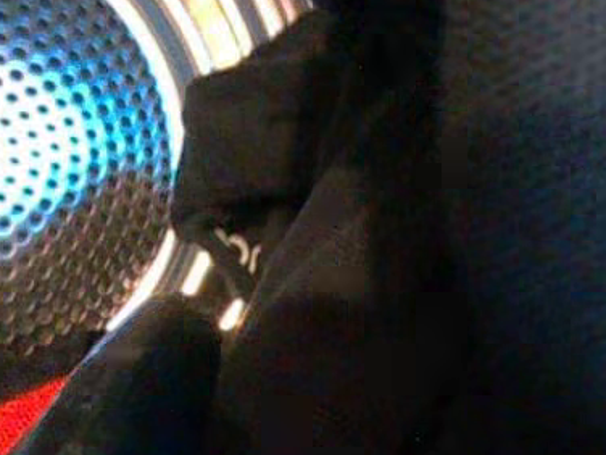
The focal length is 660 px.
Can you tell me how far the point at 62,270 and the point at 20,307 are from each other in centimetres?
3.6

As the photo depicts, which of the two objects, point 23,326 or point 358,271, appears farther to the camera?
point 23,326

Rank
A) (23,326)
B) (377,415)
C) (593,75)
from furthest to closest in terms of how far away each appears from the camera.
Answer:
(23,326) → (377,415) → (593,75)

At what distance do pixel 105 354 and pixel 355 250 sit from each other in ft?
0.11

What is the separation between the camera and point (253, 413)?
0.08 m

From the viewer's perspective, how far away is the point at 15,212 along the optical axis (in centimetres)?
46.2

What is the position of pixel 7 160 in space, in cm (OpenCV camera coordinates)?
(-19.5, -4.4, 45.9)

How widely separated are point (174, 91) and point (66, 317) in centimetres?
17.6

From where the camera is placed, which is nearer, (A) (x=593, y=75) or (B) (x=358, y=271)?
(A) (x=593, y=75)

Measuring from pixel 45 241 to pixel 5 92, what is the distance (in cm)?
10.0

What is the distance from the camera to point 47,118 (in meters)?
0.46

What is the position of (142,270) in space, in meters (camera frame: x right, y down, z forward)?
(-0.115, 0.031, 0.487)

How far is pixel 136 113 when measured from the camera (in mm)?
475

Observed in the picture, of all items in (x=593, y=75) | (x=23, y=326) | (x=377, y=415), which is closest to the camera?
(x=593, y=75)

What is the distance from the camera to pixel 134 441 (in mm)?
69

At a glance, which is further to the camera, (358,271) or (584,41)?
(358,271)

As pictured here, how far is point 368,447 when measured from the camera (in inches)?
3.02

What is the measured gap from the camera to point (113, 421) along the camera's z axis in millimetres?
68

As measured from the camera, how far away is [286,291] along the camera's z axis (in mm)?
90

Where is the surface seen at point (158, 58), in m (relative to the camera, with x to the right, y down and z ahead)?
(-0.100, -0.118, 0.479)

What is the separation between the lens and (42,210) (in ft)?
1.53

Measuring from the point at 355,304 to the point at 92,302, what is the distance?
427 millimetres

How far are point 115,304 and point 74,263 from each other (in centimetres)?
3.9
